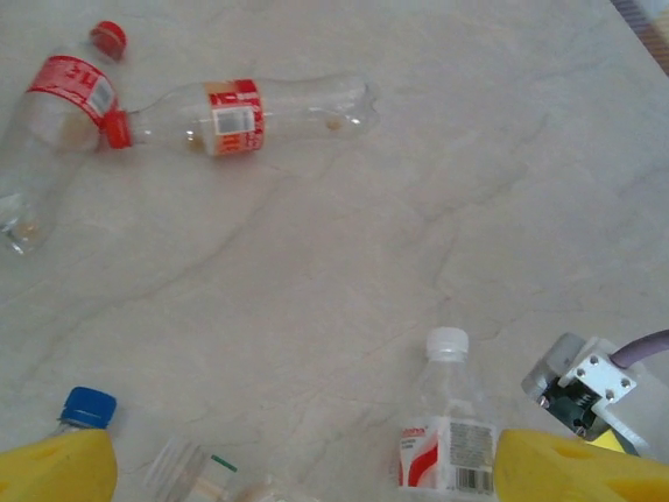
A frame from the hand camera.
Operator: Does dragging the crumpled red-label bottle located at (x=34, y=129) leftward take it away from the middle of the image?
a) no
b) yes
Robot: b
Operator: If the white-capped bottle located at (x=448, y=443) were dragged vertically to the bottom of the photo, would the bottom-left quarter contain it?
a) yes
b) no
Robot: b
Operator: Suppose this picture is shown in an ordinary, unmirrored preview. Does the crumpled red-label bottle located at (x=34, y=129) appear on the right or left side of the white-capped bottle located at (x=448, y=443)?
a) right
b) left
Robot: b
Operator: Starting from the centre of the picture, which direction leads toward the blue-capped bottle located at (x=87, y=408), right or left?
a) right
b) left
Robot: b
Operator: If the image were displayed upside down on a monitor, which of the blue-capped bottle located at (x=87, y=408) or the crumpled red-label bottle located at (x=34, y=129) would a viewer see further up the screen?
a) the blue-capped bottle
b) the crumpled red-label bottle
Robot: a
